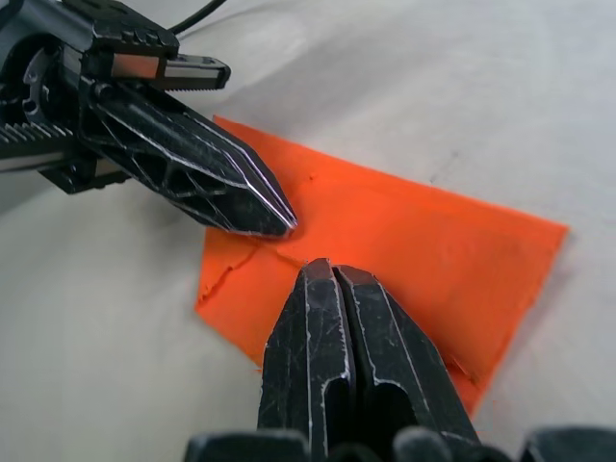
Say whether point (218, 271) is located less than 70 mm from the camera that shot this. Return JSON.

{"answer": false}

Find the depth of point (76, 154). [mm] Return JSON.

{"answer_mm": 121}

Which one is farther, camera-wise: point (541, 359) or point (164, 108)? Return JSON.

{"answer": "point (164, 108)"}

Judging by depth only, is point (392, 107) nearer to the viewer than point (496, 187)? Return JSON.

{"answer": false}

